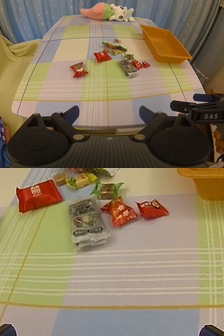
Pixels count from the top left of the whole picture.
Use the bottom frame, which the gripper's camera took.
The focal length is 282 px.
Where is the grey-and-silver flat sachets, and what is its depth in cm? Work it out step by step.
Pixel: (87, 222)
Edges: (71, 228), (102, 218)
Size in the image = sqrt((102 - 71)^2 + (228 - 218)^2) = 33 px
True size: about 4.0 cm
Depth = focal length * true size / size in the image = 282 * 4.0 / 33 = 34.2 cm
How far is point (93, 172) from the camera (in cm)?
43.6
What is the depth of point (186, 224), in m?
0.339
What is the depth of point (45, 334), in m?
0.287
